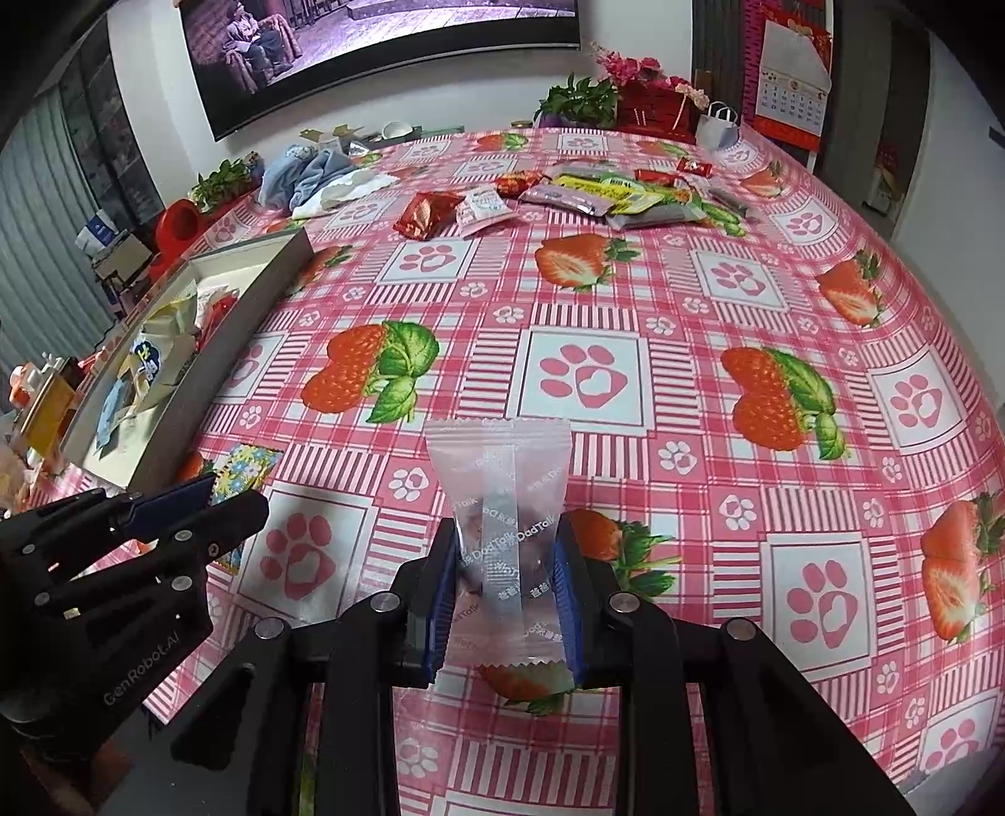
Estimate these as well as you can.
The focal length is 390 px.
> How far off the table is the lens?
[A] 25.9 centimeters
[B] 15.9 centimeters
[B] 15.9 centimeters
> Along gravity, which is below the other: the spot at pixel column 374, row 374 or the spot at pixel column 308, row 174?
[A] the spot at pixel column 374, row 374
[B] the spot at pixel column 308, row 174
[A] the spot at pixel column 374, row 374
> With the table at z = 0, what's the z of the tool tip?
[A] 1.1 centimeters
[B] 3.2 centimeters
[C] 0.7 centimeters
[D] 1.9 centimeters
[B] 3.2 centimeters
